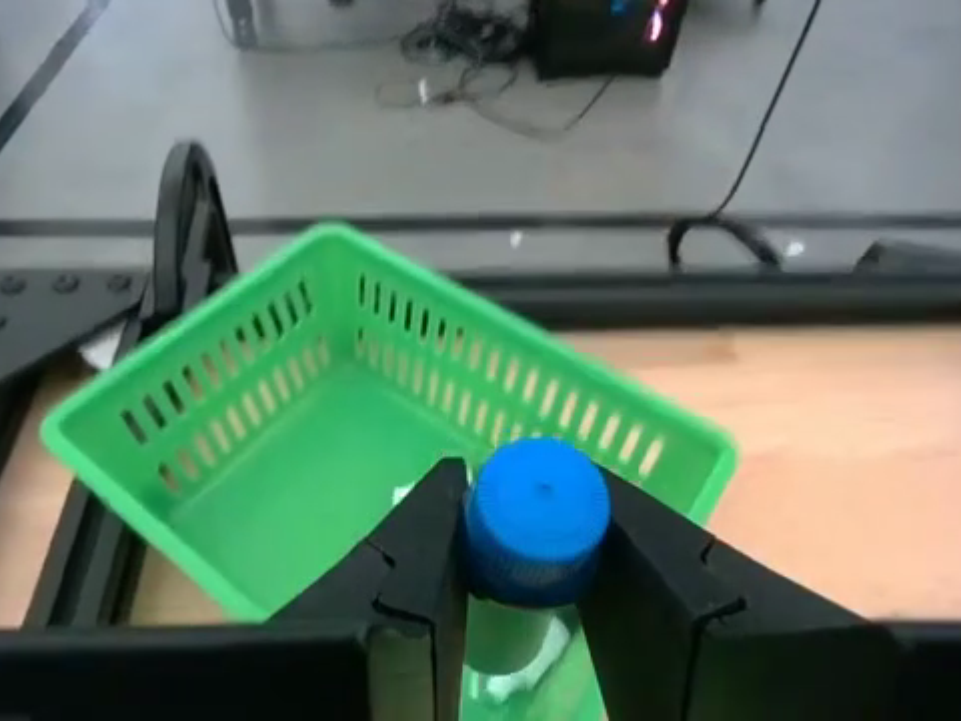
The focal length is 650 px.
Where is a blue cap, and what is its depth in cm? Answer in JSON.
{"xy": [537, 511], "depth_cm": 7.8}
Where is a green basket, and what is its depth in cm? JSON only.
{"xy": [347, 371], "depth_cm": 24.9}
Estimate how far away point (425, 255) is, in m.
1.53
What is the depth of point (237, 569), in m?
0.20
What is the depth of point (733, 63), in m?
2.25
